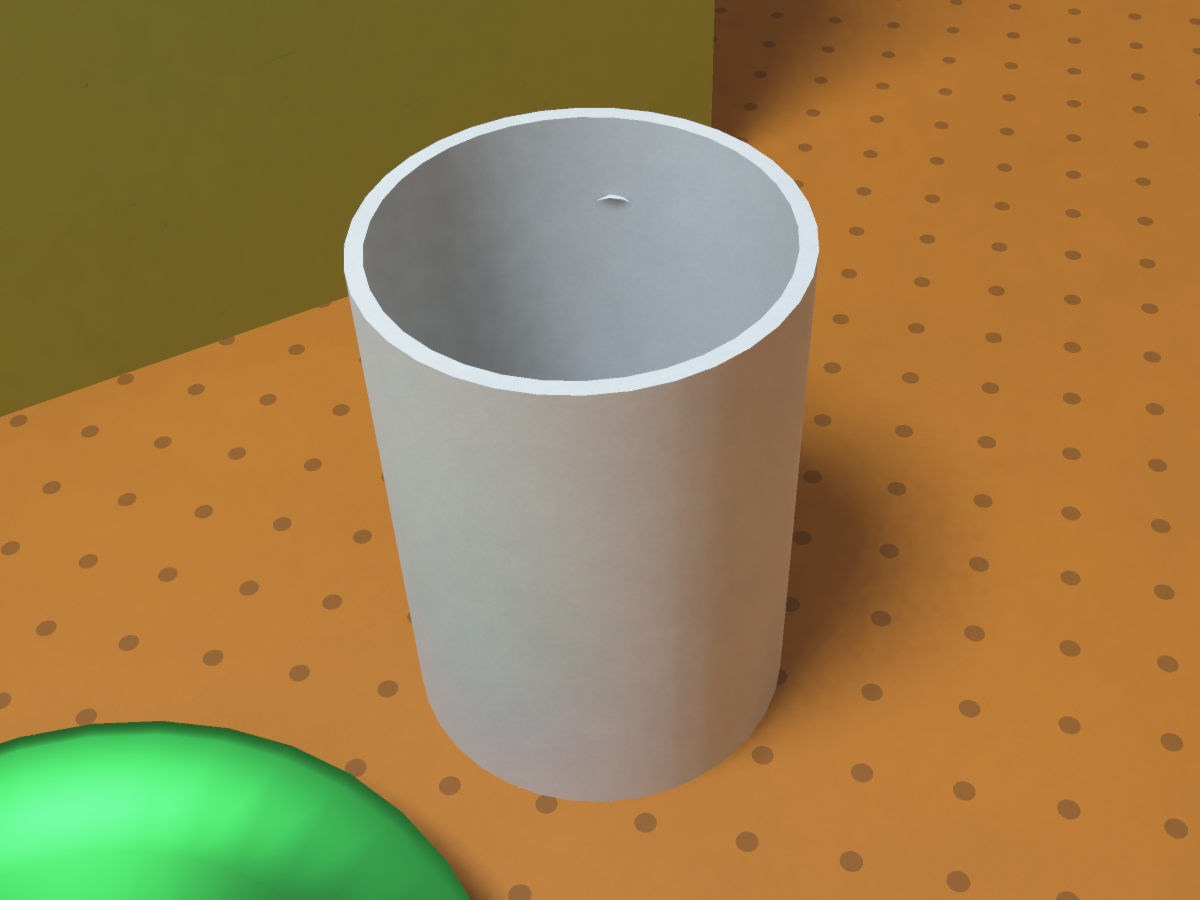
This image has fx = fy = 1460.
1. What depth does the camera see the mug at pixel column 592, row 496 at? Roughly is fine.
roughly 22 centimeters
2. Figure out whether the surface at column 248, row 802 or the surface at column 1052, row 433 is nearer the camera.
the surface at column 248, row 802
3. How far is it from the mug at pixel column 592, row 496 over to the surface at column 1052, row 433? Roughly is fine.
roughly 17 centimeters
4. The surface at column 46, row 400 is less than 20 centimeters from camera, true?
no
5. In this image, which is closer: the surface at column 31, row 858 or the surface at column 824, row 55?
the surface at column 31, row 858
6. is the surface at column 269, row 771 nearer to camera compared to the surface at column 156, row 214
yes
